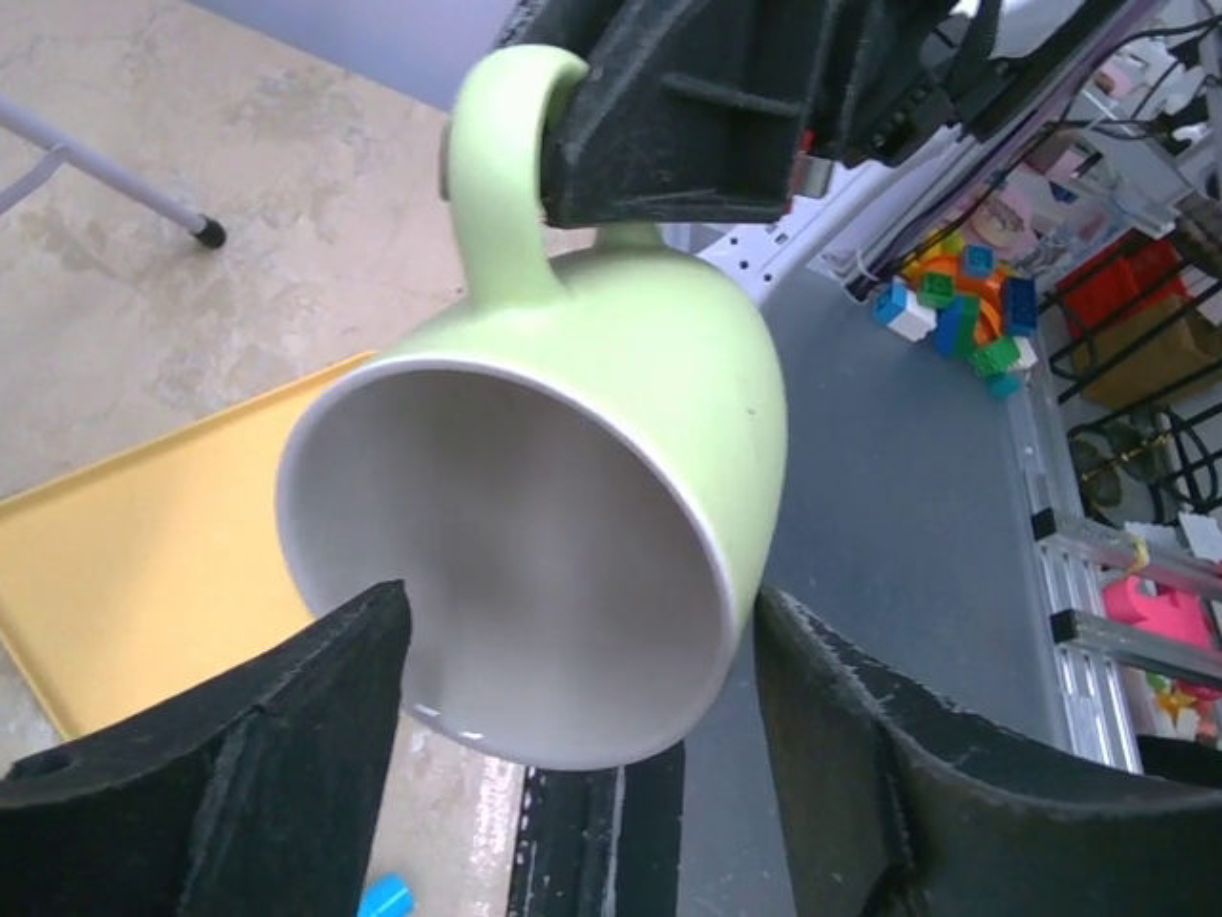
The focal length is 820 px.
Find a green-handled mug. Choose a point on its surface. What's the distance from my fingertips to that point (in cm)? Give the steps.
Where the fingertips would meet: at (579, 601), depth ≈ 14.8 cm
Green-handled mug: at (535, 467), depth ≈ 17.5 cm
Forward = object depth − fingertip depth = 17.5 − 14.8 = 2.7 cm
Right of the fingertips ≈ -1.1 cm
Down from the fingertips ≈ -2.4 cm
Straight-line distance = √(forward² + right² + down²) = √(2.7² + (-1.1)² + (-2.4)²) = 3.8 cm
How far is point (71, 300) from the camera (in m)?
0.545
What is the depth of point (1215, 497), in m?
2.331
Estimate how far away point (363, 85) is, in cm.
75.1
